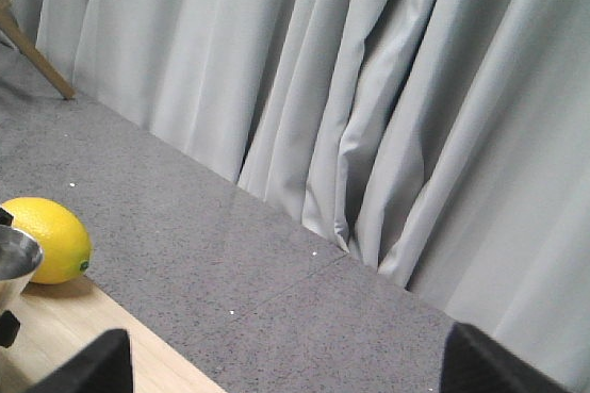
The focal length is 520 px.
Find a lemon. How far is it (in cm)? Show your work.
Pixel: (63, 238)
Edges: (35, 197), (69, 279)
Apparent size = sqrt((69 - 35)**2 + (279 - 197)**2) = 89 px
Physical size ~ 7.2 cm
Depth = focal length * physical size / apparent size = 520 * 7.2 / 89 = 42.1 cm
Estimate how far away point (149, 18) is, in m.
0.79
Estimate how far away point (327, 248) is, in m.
0.69
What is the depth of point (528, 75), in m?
0.56
